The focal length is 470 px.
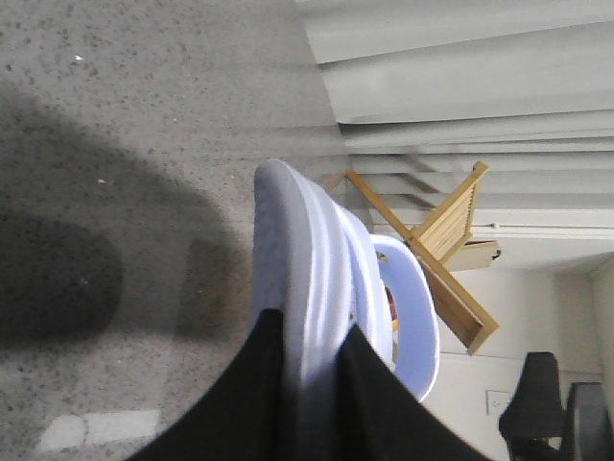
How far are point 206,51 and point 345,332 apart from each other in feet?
1.038

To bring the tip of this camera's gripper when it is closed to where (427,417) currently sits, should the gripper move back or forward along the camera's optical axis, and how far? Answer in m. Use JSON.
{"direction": "back", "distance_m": 0.043}

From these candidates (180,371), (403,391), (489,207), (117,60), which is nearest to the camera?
(403,391)

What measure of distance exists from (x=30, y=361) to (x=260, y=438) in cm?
18.7

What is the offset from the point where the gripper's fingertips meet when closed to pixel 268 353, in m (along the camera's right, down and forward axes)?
(-0.007, -0.006, -0.027)

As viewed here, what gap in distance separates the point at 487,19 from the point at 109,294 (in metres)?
0.570

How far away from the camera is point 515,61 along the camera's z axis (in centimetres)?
69.8

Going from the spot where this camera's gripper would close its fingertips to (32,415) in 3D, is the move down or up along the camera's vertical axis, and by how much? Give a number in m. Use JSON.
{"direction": "down", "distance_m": 0.057}

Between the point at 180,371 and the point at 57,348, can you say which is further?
the point at 180,371

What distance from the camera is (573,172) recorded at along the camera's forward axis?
1.023m

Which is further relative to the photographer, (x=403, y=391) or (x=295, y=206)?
(x=295, y=206)

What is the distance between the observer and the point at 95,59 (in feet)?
0.809

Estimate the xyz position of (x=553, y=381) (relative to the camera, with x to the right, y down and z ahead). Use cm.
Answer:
(18.9, 13.1, 36.8)

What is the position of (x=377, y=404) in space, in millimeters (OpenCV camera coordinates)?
(11, 31, 75)

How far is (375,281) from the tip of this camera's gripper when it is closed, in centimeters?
4.4

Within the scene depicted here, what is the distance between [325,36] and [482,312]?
52.8cm

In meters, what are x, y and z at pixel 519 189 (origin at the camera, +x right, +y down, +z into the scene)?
(0.499, -0.051, 1.122)

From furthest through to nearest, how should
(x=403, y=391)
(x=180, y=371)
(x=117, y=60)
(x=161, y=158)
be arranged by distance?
(x=180, y=371)
(x=161, y=158)
(x=117, y=60)
(x=403, y=391)

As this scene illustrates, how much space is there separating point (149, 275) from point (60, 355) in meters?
0.077

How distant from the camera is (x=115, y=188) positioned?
263 millimetres

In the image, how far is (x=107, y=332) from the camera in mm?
258

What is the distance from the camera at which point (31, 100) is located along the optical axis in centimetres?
20.7

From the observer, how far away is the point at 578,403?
1.020ft

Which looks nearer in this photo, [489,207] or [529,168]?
[529,168]

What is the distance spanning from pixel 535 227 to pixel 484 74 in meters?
0.731

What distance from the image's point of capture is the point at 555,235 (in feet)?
4.372

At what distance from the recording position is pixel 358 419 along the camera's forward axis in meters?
0.074
